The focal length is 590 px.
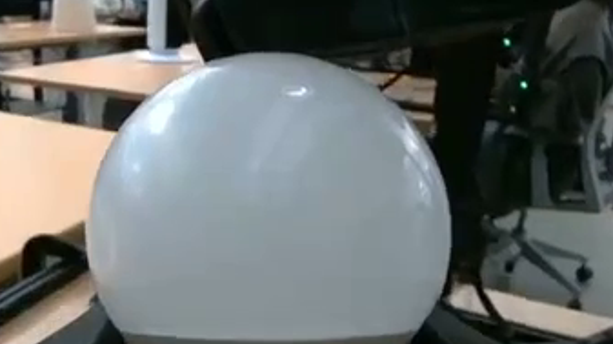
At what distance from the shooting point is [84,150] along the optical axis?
120.0 centimetres

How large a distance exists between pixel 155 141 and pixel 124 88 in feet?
6.688

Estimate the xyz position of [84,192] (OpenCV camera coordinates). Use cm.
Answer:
(-37.7, 3.2, 95.9)

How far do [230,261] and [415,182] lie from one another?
2.9cm

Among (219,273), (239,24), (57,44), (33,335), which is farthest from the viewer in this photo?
(57,44)

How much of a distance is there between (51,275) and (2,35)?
223.7 centimetres

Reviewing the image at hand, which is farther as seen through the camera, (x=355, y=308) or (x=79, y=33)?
(x=79, y=33)

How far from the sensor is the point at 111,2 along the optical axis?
3234 mm

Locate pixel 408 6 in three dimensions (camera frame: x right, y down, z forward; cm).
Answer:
(1.9, -3.2, 12.3)

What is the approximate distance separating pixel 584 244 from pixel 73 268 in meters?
2.456

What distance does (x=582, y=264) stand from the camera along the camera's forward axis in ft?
7.879

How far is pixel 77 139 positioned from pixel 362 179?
4.347 feet

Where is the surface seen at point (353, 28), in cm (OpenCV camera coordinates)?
(0.9, -2.8, 12.2)

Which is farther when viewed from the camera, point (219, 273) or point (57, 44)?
point (57, 44)

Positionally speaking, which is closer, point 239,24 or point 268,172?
point 268,172

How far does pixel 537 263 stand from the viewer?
225.4 cm

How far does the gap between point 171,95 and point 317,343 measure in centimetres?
4.3

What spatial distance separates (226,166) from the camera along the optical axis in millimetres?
81

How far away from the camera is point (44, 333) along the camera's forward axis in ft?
1.719

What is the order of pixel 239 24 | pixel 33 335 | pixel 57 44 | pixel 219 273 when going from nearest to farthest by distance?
pixel 219 273
pixel 239 24
pixel 33 335
pixel 57 44

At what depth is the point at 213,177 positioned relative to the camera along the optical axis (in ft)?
0.265

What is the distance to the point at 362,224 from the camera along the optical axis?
3.26 inches

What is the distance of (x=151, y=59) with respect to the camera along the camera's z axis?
2661mm
